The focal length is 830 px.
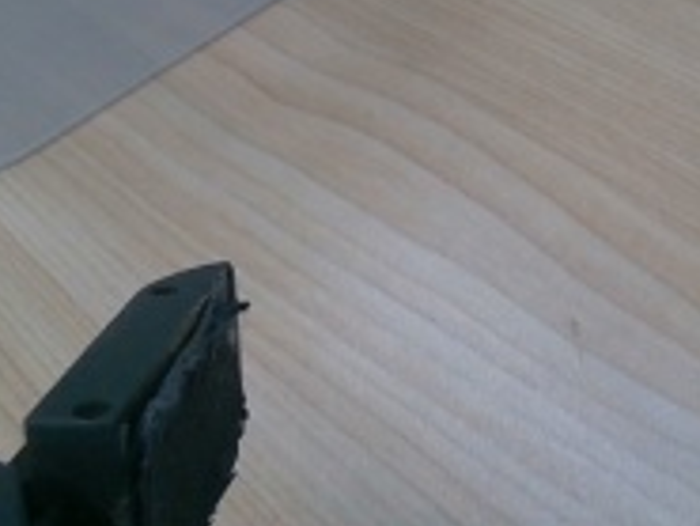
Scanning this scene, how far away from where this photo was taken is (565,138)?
0.655 feet

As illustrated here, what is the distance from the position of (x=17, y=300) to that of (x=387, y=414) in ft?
0.275

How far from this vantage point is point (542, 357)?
0.165 metres

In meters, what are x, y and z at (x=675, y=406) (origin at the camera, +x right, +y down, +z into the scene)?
(0.064, 0.028, 0.157)

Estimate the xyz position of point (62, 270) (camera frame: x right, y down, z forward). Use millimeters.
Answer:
(-62, 2, 186)

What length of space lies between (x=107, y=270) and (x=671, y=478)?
0.408ft

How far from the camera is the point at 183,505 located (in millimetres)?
76

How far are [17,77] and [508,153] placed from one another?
12.4cm

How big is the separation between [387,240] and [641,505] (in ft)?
0.252

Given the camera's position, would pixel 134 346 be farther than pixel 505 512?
No

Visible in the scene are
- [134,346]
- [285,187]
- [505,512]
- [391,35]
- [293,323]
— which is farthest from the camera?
[391,35]

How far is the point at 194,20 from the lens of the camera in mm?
224

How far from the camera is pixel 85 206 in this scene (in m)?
0.196

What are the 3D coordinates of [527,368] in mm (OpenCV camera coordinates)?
(36, 21, 164)

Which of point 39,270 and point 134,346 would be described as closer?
point 134,346

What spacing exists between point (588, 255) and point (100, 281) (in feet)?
0.351

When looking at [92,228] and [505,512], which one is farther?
[92,228]

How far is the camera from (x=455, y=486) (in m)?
0.151

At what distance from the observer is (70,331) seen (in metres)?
0.177

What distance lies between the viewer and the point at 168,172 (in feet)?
0.660

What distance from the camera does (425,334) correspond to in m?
0.170

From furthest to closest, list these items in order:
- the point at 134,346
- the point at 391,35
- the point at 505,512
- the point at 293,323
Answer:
1. the point at 391,35
2. the point at 293,323
3. the point at 505,512
4. the point at 134,346

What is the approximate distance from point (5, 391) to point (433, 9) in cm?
14.7
